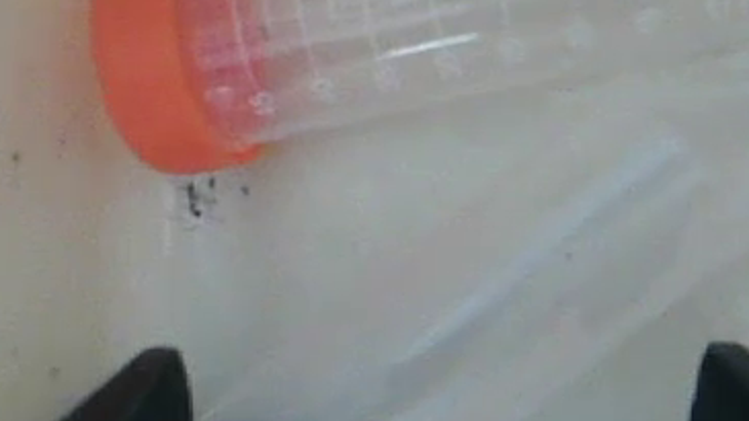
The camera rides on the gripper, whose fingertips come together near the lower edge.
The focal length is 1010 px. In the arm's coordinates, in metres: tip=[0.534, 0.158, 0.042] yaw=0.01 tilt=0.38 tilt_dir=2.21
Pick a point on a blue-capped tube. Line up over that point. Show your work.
Blue-capped tube: at (470, 319)
Spot straight below the gripper: (497, 340)
Offset right in the image ≈ -0.004 m
Offset up in the image ≈ 0.003 m
Image right, in the arm's axes = (cos(yaw), sin(yaw)) = (cos(0.01), sin(0.01)) = (1.000, 0.010)
Image up, in the arm's axes = (-sin(yaw), cos(yaw)) = (-0.010, 1.000)
Move = offset right * image right + offset up * image up = -0.004 * (1.000, 0.010) + 0.003 * (-0.010, 1.000) = (-0.004, 0.003) m
Goal = tip + move = (0.534, 0.158) + (-0.004, 0.003) = (0.530, 0.161) m
Length of the move = sqrt((-0.004)^2 + 0.003^2) = 0.005 m
Lined up before moving (within 0.02 m)? 0.005 < 0.02, so yes
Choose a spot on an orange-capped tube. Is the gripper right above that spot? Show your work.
Orange-capped tube: at (491, 9)
Spot straight below the gripper: (497, 340)
Offset right in the image ≈ 0.000 m
Offset up in the image ≈ 0.051 m
Image right, in the arm's axes = (cos(yaw), sin(yaw)) = (cos(0.01), sin(0.01)) = (1.000, 0.010)
Image up, in the arm's axes = (-sin(yaw), cos(yaw)) = (-0.010, 1.000)
Move = offset right * image right + offset up * image up = 0.000 * (1.000, 0.010) + 0.051 * (-0.010, 1.000) = (-0.001, 0.051) m
Goal = tip + move = (0.534, 0.158) + (-0.001, 0.051) = (0.533, 0.209) m
Length of the move = sqrt((-0.001)^2 + 0.051^2) = 0.051 m
Lined up (within 0.02 m)? 0.051 >= 0.02, so no
